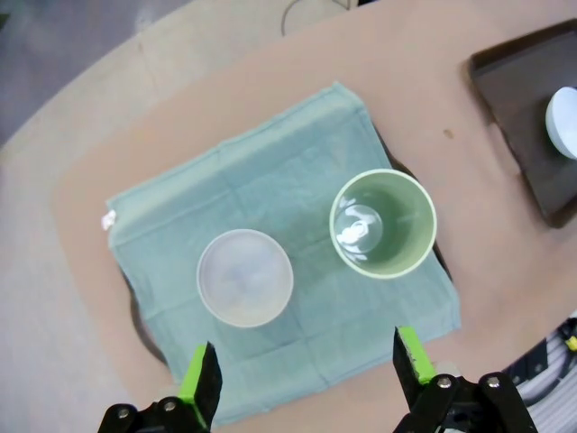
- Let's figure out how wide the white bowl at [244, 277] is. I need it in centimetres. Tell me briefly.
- For the white bowl at [244, 277], the width is 11.5 centimeters.
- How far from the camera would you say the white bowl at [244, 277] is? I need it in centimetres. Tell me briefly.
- The depth at the white bowl at [244, 277] is 39.4 centimeters.
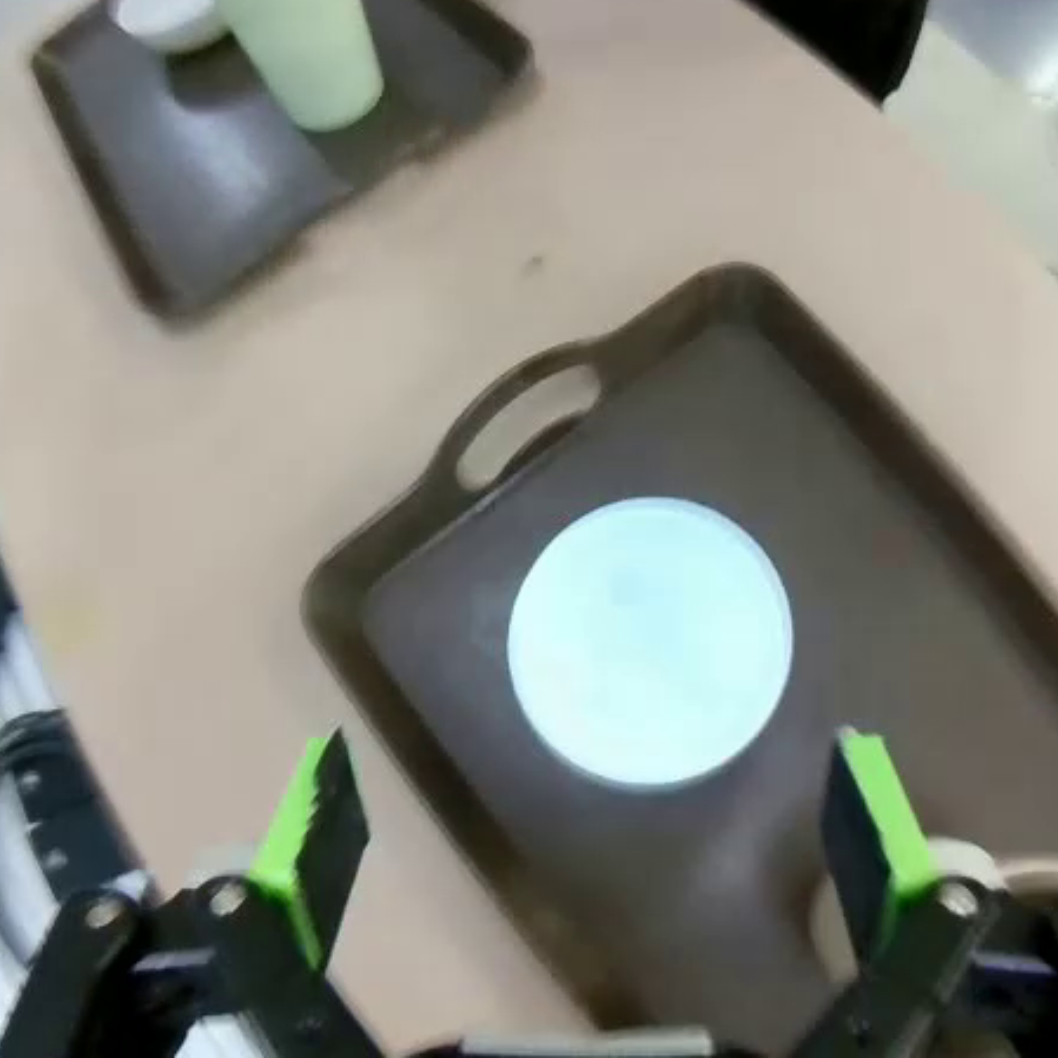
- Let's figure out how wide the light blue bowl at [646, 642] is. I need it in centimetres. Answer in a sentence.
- For the light blue bowl at [646, 642], the width is 11.6 centimeters.
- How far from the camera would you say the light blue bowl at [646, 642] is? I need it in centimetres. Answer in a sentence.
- The depth at the light blue bowl at [646, 642] is 34.4 centimeters.
